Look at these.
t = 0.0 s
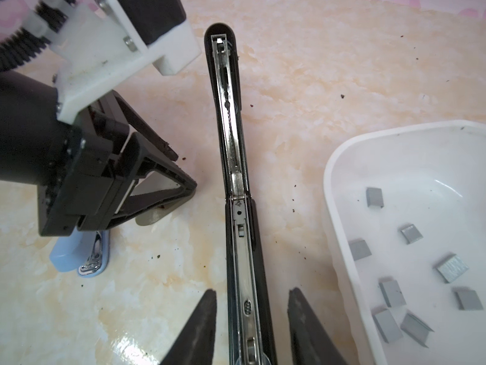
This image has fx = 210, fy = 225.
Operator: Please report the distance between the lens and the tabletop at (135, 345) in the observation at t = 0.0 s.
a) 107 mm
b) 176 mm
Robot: b
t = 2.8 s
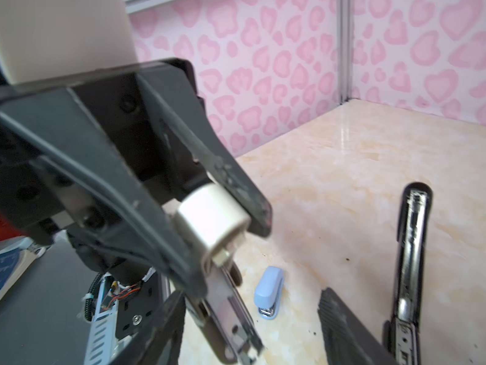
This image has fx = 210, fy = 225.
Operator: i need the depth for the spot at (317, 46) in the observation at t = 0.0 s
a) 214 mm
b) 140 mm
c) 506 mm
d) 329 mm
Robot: d
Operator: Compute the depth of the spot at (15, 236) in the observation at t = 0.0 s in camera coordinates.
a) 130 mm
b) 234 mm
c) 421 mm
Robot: b
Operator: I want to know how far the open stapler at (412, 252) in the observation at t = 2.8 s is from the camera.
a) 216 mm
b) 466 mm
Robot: a
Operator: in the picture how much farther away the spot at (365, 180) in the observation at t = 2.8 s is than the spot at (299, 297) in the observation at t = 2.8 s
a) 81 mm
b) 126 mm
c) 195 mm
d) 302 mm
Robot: b
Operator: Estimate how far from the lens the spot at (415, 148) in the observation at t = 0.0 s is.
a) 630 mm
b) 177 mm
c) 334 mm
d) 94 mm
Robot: b
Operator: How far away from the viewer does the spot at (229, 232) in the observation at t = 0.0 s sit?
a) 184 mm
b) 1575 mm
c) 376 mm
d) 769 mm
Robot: a
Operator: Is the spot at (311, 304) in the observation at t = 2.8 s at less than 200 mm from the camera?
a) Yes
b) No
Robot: b
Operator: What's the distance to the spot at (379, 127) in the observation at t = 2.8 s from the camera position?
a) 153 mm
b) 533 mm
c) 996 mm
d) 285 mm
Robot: b
